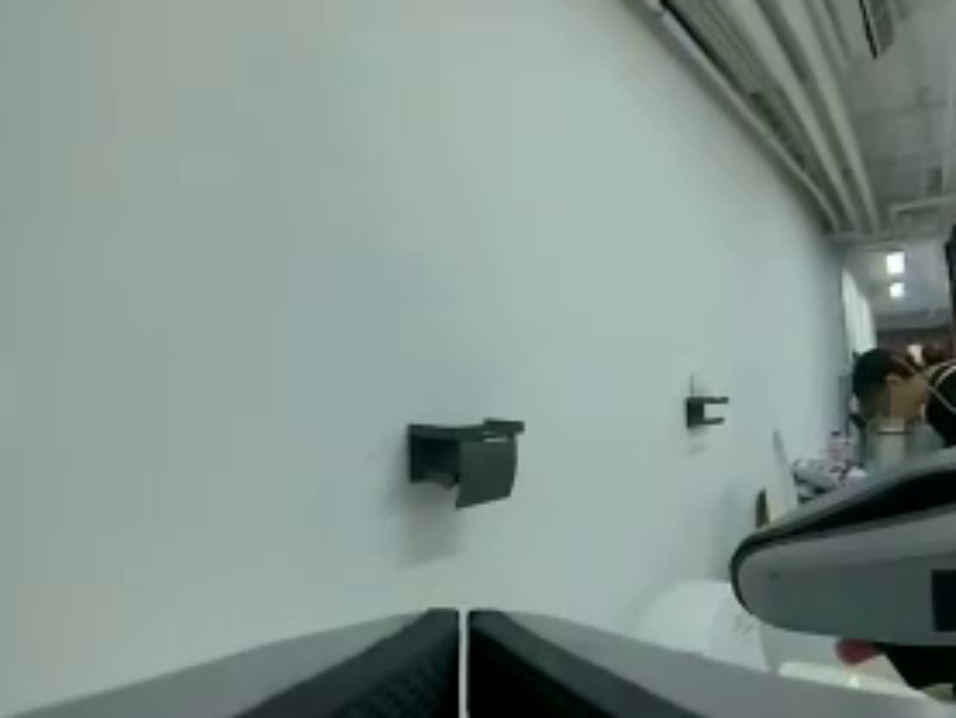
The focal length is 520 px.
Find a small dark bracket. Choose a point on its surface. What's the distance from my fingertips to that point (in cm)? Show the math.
Where the fingertips would meet: pixel (485, 597), depth ~ 11.0 cm
Small dark bracket: pixel (460, 453), depth ~ 77.5 cm
Ahead = object depth - fingertip depth = 77.5 - 11.0 = 66.5 cm
Right of the fingertips ~ 0.9 cm
Down from the fingertips ~ 9.1 cm
Straight-line distance = sqrt(ahead**2 + right**2 + down**2) = sqrt(66.5**2 + 0.9**2 + 9.1**2) = 67.1 cm
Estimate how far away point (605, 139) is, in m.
1.34
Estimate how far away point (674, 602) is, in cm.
108.4
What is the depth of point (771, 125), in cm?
250.8
